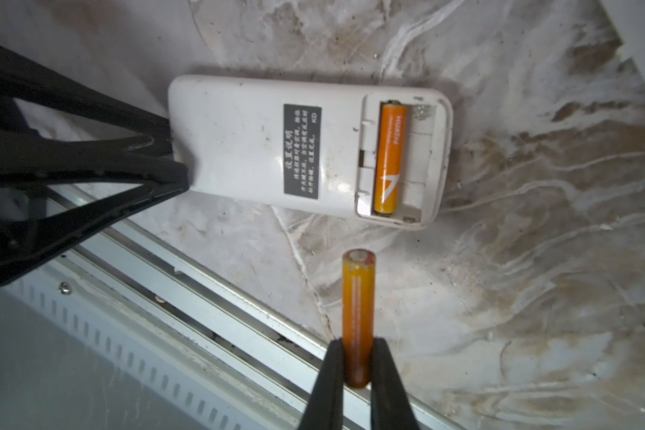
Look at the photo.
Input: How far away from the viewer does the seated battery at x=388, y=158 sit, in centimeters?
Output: 10.9 cm.
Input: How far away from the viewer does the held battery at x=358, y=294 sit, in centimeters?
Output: 8.0 cm.
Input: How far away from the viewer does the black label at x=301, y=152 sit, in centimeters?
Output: 11.8 cm.
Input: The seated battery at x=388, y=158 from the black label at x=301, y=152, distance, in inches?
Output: They're about 1.5 in apart.
